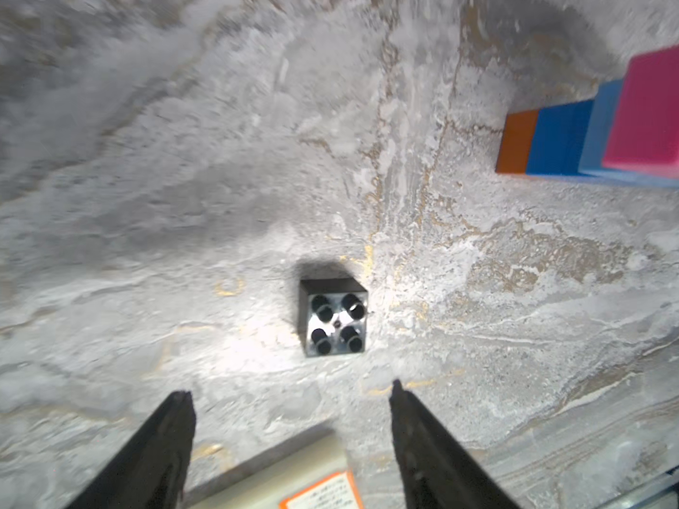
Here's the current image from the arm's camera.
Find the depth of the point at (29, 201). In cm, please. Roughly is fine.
12 centimeters
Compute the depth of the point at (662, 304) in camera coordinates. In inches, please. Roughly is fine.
10 inches
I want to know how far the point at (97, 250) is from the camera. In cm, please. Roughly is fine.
13 centimeters
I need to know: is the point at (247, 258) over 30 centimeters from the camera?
no
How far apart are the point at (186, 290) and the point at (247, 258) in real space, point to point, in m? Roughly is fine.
0.03 meters
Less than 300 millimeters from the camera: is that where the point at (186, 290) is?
yes
